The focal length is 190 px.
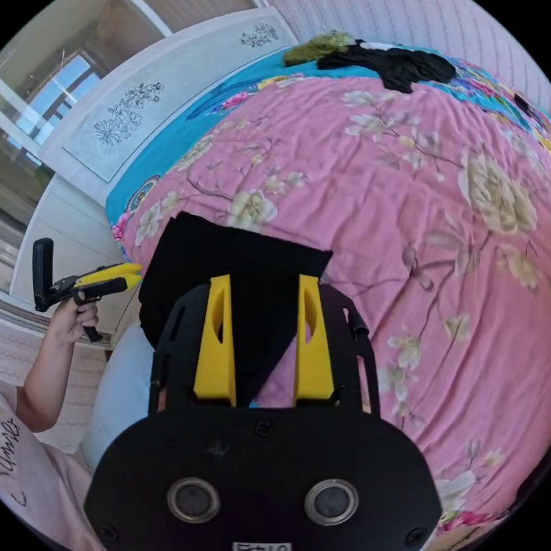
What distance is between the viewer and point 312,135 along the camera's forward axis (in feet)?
1.17

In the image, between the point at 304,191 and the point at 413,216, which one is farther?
the point at 304,191

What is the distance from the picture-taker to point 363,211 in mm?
257

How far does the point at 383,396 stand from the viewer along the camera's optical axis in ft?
0.55

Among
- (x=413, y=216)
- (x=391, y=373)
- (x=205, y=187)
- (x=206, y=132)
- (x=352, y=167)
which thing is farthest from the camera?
(x=206, y=132)

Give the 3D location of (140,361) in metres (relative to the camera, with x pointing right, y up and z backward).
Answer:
(-0.267, -0.172, -0.300)

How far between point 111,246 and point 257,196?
138.4cm

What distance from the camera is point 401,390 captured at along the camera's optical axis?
162mm

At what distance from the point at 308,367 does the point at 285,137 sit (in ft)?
1.54

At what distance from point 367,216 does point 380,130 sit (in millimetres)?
249

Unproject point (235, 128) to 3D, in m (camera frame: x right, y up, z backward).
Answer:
(-0.120, 0.469, -0.500)

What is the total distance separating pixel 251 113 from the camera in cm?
50.9

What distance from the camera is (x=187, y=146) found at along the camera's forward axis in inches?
24.10

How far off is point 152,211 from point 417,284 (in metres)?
0.62

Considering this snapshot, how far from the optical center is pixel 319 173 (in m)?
0.31

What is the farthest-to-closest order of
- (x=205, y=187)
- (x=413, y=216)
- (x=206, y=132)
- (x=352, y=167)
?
1. (x=206, y=132)
2. (x=205, y=187)
3. (x=352, y=167)
4. (x=413, y=216)

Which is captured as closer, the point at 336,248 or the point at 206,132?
the point at 336,248

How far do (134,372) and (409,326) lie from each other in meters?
0.46

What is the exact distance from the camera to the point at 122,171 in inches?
31.35

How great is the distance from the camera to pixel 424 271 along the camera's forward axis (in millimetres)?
200

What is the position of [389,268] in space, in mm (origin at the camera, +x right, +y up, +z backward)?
(142, 8, -216)

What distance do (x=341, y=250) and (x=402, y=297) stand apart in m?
0.10

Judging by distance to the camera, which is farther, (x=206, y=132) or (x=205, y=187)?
(x=206, y=132)
